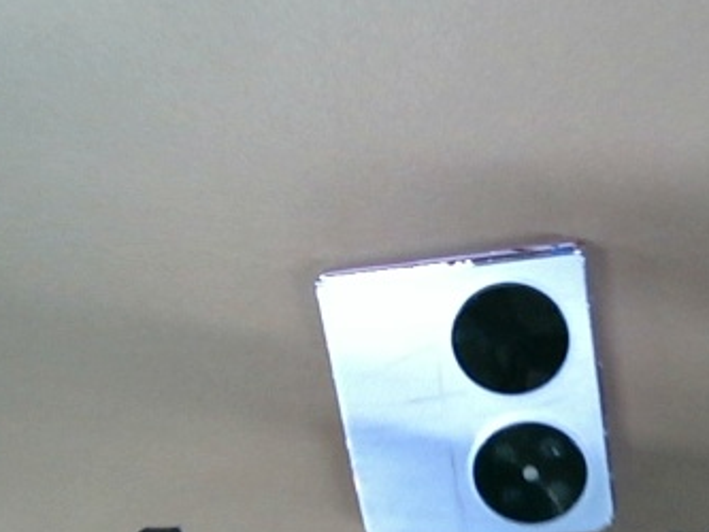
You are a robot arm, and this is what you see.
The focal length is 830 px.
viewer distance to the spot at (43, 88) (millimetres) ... 257
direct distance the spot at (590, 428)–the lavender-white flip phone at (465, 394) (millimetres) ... 37
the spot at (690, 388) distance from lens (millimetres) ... 231
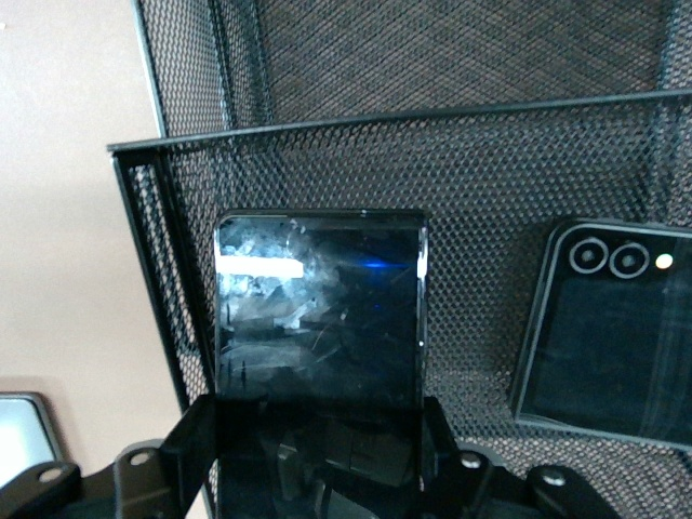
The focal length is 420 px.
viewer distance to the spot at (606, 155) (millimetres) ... 259
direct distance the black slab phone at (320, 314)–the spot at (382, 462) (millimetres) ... 52
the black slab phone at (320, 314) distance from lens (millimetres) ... 133
